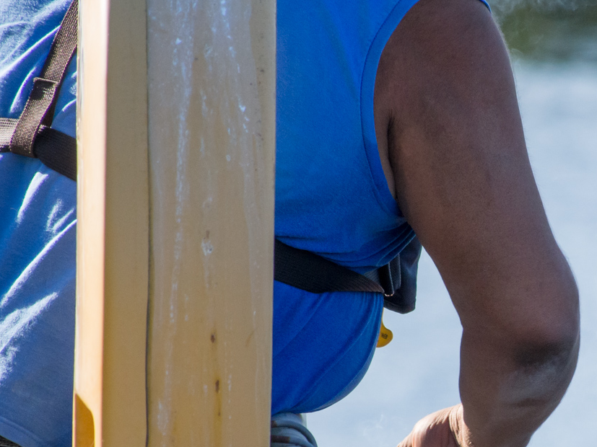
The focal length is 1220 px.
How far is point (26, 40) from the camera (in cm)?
119.4
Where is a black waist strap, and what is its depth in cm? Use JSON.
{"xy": [1, 142], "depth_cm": 117.5}
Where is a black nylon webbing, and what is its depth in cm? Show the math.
Location: (316, 272)
Edges: (274, 259), (384, 292)
Size in pixels = sqrt((384 - 274)**2 + (292 - 259)**2) = 115 px
True size ~ 11.4 cm
Depth = focal length * true size / size in pixels = 1220 * 11.4 / 115 = 120.9 cm
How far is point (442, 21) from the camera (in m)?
1.160
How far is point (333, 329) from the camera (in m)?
1.251
